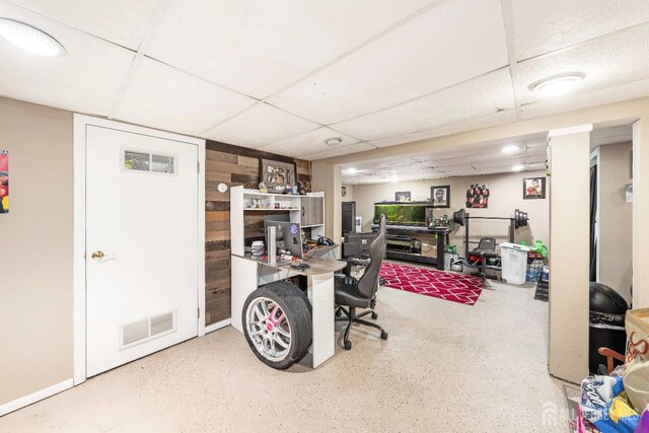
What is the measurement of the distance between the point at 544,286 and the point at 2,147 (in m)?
7.08

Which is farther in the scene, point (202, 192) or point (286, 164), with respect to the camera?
point (286, 164)

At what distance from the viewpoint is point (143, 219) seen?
248 cm

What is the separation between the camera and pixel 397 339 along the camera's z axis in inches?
110

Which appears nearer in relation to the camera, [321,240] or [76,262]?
[76,262]

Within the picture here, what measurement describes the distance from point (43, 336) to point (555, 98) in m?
4.33

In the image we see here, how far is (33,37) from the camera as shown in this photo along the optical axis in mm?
1131

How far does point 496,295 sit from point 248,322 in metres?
3.96

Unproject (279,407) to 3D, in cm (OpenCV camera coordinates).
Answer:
(-33, 140, 185)

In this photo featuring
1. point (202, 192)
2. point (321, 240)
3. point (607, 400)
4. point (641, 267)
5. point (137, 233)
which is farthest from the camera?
point (321, 240)

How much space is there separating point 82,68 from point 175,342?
256 cm

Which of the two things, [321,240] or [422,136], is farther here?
[321,240]

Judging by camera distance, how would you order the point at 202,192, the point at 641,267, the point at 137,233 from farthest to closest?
the point at 202,192 → the point at 137,233 → the point at 641,267

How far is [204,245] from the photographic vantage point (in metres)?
2.94

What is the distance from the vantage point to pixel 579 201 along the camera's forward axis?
80.4 inches

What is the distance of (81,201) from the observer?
2.13 m

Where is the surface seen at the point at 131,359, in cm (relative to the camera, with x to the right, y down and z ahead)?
(-186, 138, 242)

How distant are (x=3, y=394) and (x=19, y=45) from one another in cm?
236

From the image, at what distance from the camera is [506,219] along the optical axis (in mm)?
5891

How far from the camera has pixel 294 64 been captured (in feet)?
4.57

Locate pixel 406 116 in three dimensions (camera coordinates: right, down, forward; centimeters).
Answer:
(72, -88, 221)

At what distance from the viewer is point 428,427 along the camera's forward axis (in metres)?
1.67

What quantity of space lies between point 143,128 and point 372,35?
2396mm
